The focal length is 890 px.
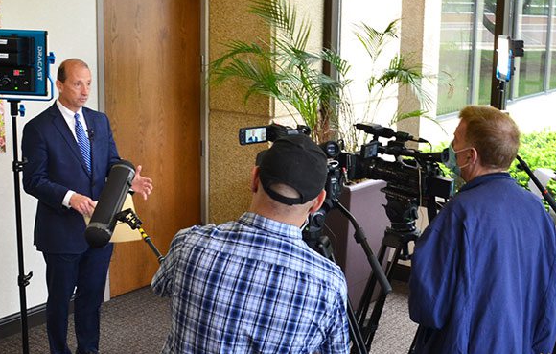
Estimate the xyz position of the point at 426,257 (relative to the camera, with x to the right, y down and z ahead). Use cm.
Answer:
(42, 23, 247)

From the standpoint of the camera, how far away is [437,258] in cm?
246

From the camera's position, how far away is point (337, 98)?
5594 millimetres

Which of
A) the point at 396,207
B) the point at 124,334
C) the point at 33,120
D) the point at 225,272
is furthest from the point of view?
the point at 124,334

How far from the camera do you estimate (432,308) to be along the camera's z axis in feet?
8.09

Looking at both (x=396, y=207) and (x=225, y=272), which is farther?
(x=396, y=207)

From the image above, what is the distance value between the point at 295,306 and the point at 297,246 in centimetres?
13

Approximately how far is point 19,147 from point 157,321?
1.26 m

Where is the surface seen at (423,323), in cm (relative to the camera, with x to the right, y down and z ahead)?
(42, 42, 253)

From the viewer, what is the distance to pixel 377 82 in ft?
18.1

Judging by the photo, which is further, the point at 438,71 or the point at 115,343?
the point at 438,71

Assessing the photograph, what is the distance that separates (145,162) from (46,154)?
4.72ft

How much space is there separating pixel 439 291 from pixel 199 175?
3.76m

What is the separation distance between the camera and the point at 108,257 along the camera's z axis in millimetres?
4512

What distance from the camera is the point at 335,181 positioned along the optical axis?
2.81 meters

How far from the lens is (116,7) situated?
5277mm

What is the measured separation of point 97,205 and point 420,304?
4.27 ft

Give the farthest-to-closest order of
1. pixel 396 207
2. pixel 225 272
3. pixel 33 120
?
pixel 33 120, pixel 396 207, pixel 225 272

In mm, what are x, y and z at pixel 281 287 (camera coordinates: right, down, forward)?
(8, 236, 1908)

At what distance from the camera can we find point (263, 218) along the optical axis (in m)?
1.95

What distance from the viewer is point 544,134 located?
5437mm

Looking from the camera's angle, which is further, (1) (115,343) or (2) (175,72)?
(2) (175,72)

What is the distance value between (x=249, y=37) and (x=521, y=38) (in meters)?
1.73
